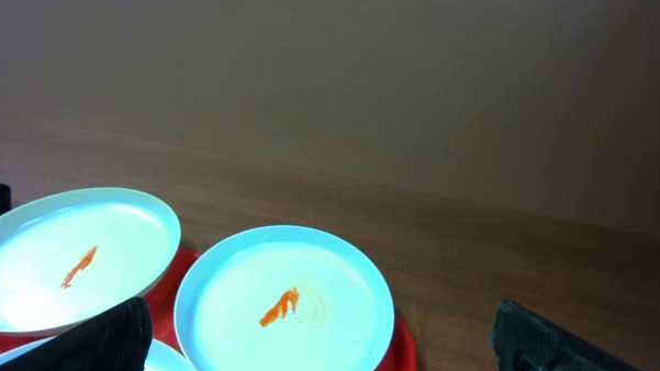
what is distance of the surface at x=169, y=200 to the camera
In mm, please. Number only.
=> 482
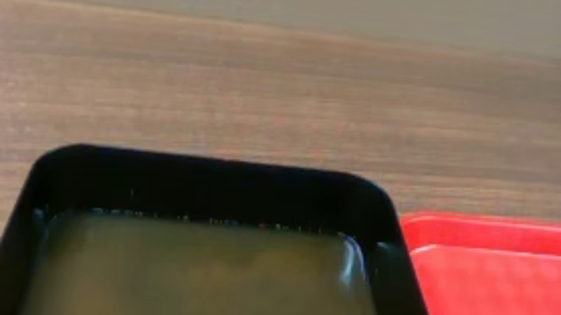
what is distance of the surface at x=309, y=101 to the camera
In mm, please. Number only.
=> 512
